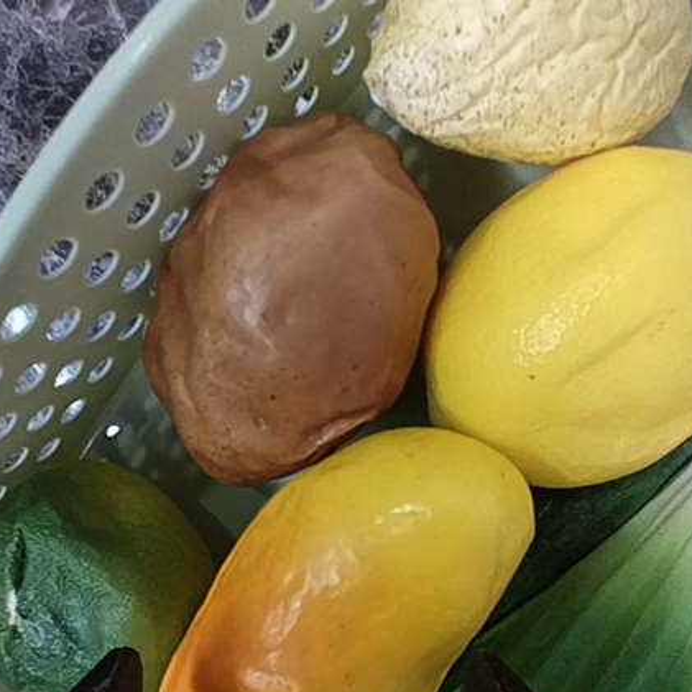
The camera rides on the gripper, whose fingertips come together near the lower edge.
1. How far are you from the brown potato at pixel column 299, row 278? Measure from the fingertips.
From the fingertips, the distance to the brown potato at pixel column 299, row 278 comes to 7.3cm.
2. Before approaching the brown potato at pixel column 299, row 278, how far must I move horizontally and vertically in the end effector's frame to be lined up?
To center the brown potato at pixel column 299, row 278 on the tool axis, the gripper moves 0.1cm left and 6.4cm up.
